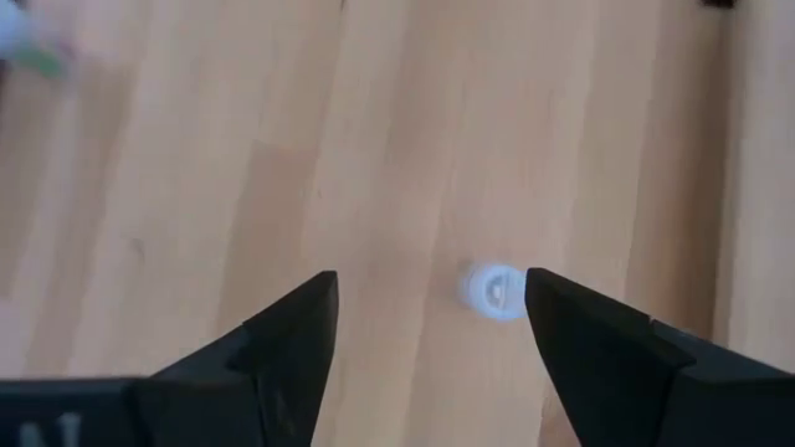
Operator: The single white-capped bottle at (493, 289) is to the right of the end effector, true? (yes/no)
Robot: yes
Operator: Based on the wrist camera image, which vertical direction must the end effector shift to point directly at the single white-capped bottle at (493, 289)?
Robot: down
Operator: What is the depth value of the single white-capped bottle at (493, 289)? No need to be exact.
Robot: 241 millimetres
